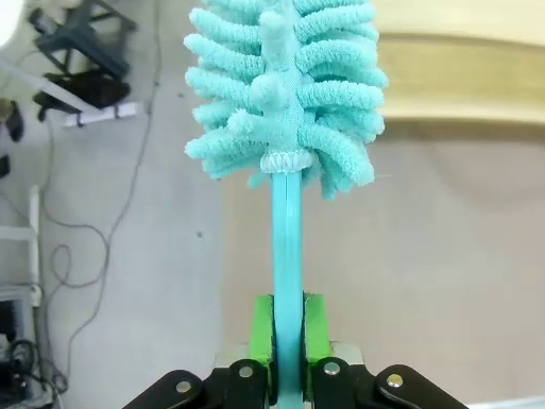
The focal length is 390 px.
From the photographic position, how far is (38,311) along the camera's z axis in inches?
64.73

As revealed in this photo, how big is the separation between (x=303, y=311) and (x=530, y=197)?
56.1 centimetres

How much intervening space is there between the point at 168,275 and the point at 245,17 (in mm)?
1508

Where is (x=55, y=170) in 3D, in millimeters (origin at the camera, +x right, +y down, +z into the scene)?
(-1072, -178, 1702)

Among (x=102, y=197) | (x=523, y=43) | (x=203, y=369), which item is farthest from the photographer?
(x=102, y=197)

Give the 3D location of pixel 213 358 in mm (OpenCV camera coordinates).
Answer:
(-243, 617, 1459)

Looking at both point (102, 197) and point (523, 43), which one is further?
point (102, 197)

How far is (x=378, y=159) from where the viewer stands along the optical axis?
0.573 m

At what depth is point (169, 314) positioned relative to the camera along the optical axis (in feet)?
4.961

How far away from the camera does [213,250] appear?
4.939ft

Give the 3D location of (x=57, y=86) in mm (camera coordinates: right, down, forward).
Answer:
(-859, -479, 1336)

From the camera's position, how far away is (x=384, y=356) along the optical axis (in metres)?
0.539

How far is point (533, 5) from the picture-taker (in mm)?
225

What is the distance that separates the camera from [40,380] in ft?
5.045

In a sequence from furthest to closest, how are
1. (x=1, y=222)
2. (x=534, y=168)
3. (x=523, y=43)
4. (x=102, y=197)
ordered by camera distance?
(x=1, y=222)
(x=102, y=197)
(x=534, y=168)
(x=523, y=43)

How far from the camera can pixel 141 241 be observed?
156.9 cm

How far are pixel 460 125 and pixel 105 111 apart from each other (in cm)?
156.0

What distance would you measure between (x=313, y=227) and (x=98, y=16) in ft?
5.685

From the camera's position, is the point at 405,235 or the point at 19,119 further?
the point at 19,119

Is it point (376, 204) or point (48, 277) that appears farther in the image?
point (48, 277)

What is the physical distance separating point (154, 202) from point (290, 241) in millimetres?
1531

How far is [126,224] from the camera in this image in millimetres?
1591

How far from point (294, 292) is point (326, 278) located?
0.452 metres
